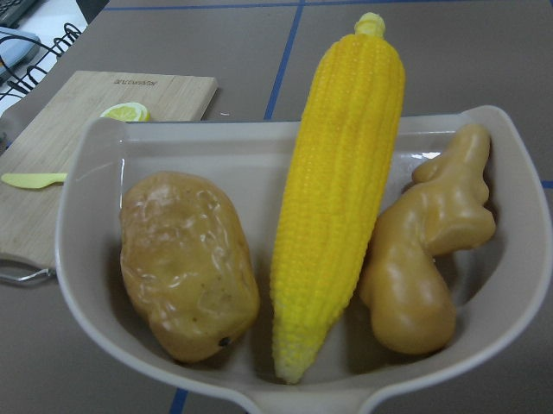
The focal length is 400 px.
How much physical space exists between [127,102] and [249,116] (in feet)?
0.575

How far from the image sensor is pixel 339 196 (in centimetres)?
19.0

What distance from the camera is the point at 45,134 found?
0.540m

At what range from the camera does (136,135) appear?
0.252m

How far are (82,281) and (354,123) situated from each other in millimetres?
150

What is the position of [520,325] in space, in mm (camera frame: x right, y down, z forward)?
(97, 46, 160)

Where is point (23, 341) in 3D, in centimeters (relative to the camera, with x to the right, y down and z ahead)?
(-23.9, 12.5, 37.8)

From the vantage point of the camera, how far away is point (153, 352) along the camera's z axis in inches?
7.02

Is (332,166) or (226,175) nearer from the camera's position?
(332,166)

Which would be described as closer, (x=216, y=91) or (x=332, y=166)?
(x=332, y=166)

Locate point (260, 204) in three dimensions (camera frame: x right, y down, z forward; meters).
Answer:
(-0.010, -0.003, 0.239)

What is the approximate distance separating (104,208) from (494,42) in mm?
579

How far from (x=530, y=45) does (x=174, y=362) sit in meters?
0.621

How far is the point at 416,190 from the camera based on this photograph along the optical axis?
0.213m

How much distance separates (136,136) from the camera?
0.827ft

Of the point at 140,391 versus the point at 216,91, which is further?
the point at 216,91

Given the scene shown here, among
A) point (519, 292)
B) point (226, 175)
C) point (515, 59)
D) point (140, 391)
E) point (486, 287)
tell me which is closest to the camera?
point (519, 292)

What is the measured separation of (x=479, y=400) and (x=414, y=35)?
50.6 centimetres

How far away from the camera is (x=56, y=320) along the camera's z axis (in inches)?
15.24

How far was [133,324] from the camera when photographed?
0.626 feet

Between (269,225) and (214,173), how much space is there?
49mm

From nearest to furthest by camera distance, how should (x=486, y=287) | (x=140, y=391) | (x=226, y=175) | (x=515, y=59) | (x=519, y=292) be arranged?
(x=519, y=292)
(x=486, y=287)
(x=226, y=175)
(x=140, y=391)
(x=515, y=59)

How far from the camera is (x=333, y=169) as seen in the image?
194mm
